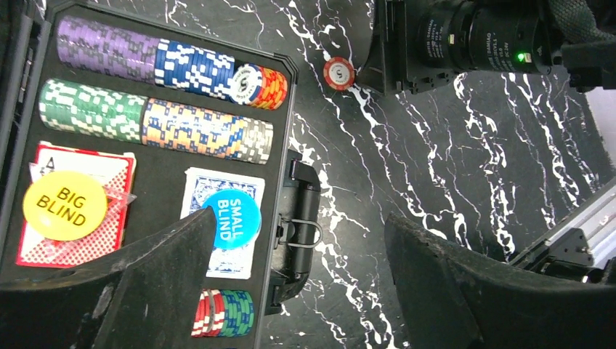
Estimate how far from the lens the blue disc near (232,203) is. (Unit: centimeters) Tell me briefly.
The camera is separated from the blue disc near (232,203) by 25.9cm.
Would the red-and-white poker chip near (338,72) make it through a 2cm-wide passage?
No.
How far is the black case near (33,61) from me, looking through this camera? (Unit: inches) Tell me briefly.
Relative to the camera, the black case near (33,61) sits at a depth of 9.3in.
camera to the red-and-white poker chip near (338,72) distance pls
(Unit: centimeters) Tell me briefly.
The camera is separated from the red-and-white poker chip near (338,72) by 37.1cm.
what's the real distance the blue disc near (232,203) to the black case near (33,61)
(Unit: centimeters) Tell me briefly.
The straight-line distance between the blue disc near (232,203) and the black case near (33,61) is 18.5cm.
